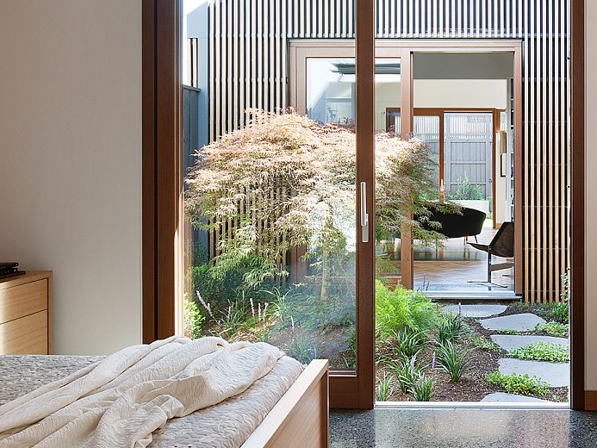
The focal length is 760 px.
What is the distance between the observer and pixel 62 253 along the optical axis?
12.6 feet

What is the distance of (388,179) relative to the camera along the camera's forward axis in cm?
553

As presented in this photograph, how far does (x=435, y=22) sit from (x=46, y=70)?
3.43 meters

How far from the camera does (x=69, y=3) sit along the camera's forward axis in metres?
3.78

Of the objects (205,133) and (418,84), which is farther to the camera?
(418,84)

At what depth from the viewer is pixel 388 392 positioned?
15.2ft

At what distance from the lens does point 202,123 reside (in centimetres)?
384

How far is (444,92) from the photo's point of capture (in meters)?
6.74

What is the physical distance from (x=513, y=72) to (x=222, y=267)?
383 centimetres

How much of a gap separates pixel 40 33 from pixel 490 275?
452 cm

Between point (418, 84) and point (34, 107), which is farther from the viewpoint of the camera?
point (418, 84)

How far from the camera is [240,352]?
7.81ft

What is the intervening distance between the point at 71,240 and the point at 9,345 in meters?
0.66

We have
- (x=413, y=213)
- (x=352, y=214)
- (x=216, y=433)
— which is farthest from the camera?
(x=413, y=213)

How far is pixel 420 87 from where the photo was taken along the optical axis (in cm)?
675

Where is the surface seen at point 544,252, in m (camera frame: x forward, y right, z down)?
(6.38, 2.06, 0.24)

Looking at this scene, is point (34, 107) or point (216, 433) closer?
point (216, 433)

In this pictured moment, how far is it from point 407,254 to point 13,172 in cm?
357

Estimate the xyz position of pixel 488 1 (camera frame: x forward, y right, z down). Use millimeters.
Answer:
(6166, 1552, -1816)

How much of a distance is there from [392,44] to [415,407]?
3393mm

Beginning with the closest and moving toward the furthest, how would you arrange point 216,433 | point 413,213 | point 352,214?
point 216,433, point 352,214, point 413,213

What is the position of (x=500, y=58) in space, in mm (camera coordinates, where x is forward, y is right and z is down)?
(6629, 1771, -1452)

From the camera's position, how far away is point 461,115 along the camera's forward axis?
6.81m
